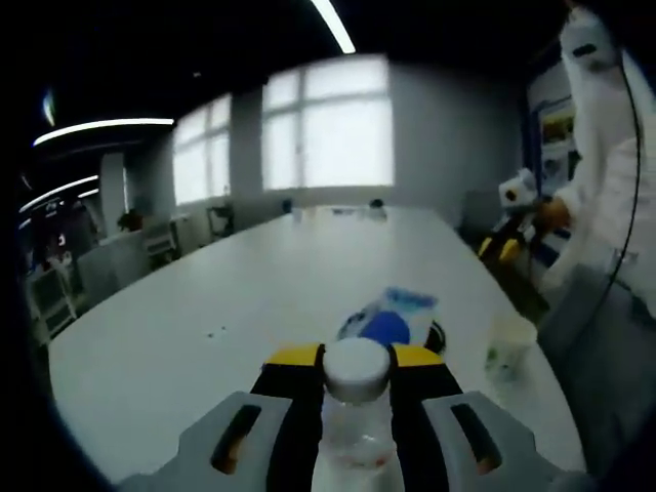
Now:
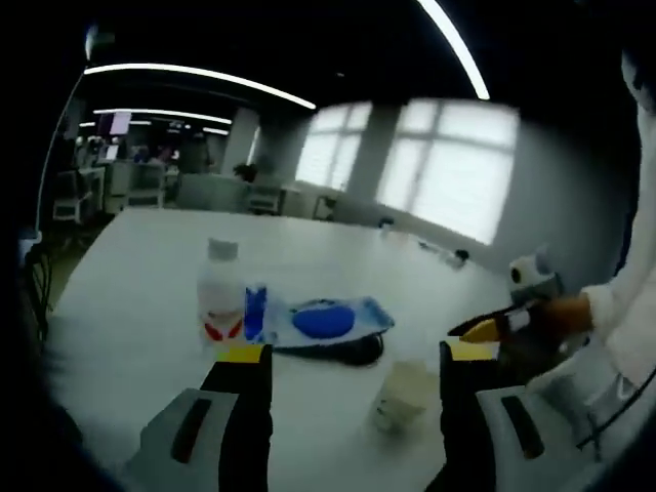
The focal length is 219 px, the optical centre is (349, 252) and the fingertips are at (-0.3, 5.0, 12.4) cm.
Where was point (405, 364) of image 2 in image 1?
[498, 315]
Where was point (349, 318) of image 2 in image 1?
[396, 319]
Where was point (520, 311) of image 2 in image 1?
[527, 225]
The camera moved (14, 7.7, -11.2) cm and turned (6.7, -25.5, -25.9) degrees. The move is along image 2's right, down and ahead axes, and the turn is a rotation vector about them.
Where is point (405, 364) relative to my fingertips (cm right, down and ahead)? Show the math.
Match in image 1: (498, 315)
Lens distortion: too large to triangulate
Estimated depth ≈ 23.2 cm
Right of the camera ≈ 6.7 cm
Down from the camera ≈ 13.5 cm
Offset = (right, down, depth) − fingertips = (6.7, 13.5, 23.2) − (-0.3, 5.0, 12.4) = (7.0, 8.5, 10.8) cm
Would closing now pinch that exact spot? no
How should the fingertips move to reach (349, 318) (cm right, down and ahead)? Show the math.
Match in image 1: (396, 319)
Lens distortion: small
Corrected for the turn = (396, 319) rotated by (-6.7, 25.5, 25.9) degrees = (466, 407)
Shift in x = 466 − 349 = 117 px
Pixels from centre = 466 − 349 = 117 px
Depth = (focal length × move right − pixels from centre × move ahead) / shift = (219 × 14 − 117 × (-11.2)) / 117 = (3066 − (-1310.4)) / 117 = 4376.4 / 117 = 37.4 cm
Right of the camera ≈ -0.1 cm
Down from the camera ≈ 11.7 cm
Offset = (right, down, depth) − fingertips = (-0.1, 11.7, 37.4) − (-0.3, 5.0, 12.4) = (0.2, 6.7, 25.0) cm
Would closing now pinch that exact spot? no
